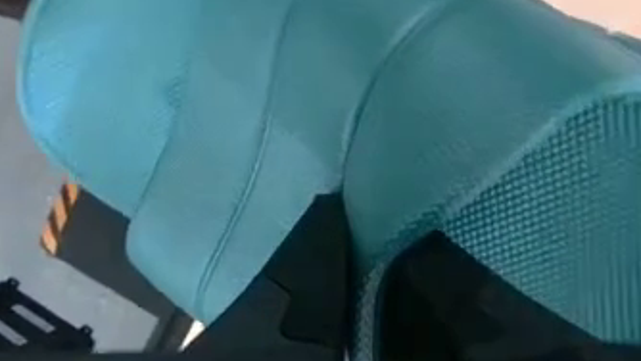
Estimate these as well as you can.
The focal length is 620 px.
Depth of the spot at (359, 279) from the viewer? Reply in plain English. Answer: That's 9.0 cm.
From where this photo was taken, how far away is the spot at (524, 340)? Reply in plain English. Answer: It's about 6.4 cm away.
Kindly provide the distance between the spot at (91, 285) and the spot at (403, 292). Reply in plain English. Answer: 127.7 cm
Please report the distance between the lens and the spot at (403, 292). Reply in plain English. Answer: I'd estimate 7.9 cm.
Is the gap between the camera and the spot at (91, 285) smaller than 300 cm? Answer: Yep.
